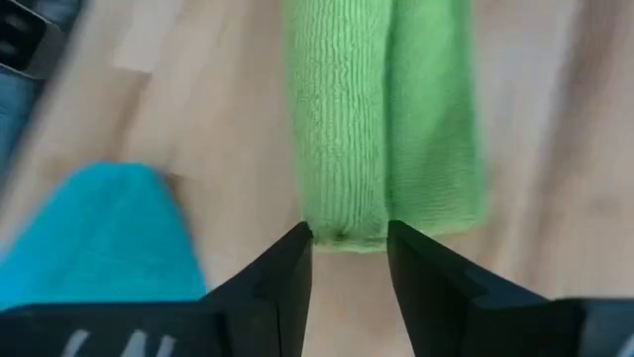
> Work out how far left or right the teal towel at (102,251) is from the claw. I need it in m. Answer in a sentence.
The left/right displacement of the teal towel at (102,251) relative to the tool tip is 0.130 m to the left.
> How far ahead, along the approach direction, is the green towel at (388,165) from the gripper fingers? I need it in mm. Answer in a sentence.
Along the tool axis, the green towel at (388,165) sits beyond the tool tip by 25 mm.
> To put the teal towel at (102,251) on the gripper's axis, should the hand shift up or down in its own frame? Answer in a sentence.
To aim directly at the teal towel at (102,251), the end effector must shift, in its own frame, down.
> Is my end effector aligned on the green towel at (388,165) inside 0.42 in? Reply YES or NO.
NO.
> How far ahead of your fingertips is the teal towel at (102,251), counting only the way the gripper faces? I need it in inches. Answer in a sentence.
The remaining forward travel before the fingers are even with the teal towel at (102,251) is 2.1 in.
